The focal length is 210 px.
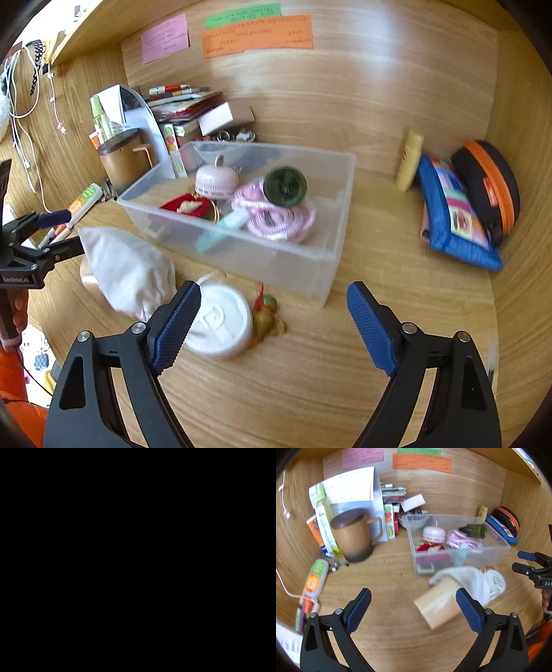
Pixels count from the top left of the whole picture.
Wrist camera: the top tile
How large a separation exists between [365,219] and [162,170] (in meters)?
0.294

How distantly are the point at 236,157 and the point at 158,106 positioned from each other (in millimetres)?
184

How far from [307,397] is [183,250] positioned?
0.200m

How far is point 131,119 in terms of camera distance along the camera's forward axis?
29.2 cm

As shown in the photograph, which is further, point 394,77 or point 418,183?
point 418,183

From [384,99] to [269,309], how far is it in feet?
1.105

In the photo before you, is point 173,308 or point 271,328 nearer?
point 173,308

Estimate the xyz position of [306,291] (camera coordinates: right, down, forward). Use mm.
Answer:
(30, 55, 185)

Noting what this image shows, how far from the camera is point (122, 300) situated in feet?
0.453

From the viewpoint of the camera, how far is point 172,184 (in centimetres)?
32.9

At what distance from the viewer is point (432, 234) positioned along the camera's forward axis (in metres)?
0.186

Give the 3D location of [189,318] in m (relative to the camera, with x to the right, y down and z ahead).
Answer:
(-0.040, 0.043, 0.090)

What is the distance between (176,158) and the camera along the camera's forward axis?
0.296 m

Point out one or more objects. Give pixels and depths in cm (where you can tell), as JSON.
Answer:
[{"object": "pink round gadget", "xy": [216, 181], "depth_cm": 26.7}, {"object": "small red-and-green charm", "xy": [264, 316], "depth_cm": 17.0}, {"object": "clear plastic bin", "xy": [311, 265]}, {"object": "red pouch", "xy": [201, 210], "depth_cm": 26.3}, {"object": "pale teal tube", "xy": [226, 224]}, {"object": "white round lid", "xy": [221, 320], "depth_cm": 15.5}]

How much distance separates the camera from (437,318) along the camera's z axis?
0.159m

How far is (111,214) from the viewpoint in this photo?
1.003 feet

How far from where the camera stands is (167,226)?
19.7 cm

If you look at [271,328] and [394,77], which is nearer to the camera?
[271,328]
